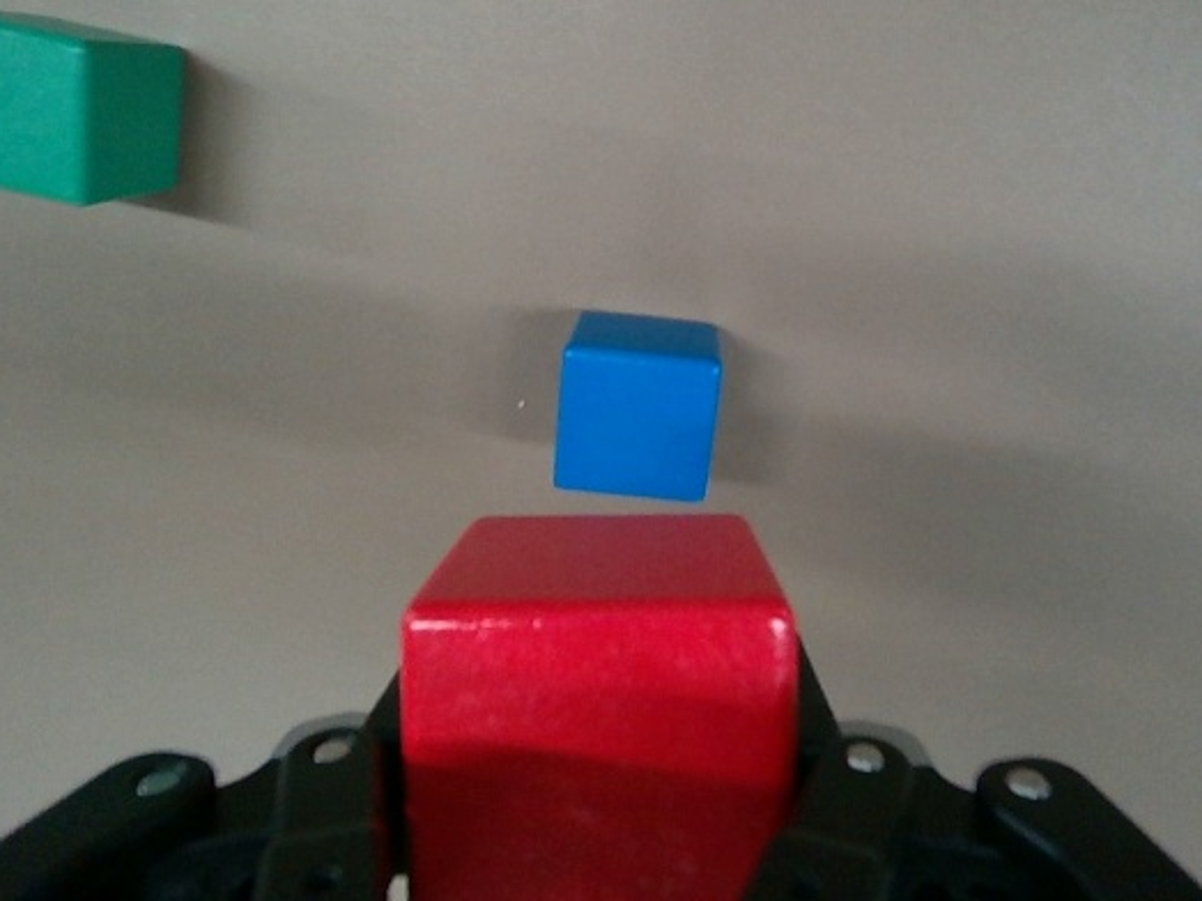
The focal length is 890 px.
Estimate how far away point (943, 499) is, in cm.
33.9
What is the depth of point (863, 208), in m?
0.308
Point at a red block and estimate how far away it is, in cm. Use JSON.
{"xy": [598, 665], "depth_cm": 11.7}
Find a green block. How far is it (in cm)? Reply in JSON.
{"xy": [58, 109], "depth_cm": 25.7}
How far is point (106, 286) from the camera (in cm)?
32.4
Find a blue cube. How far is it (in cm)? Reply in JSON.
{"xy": [640, 378], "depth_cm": 27.6}
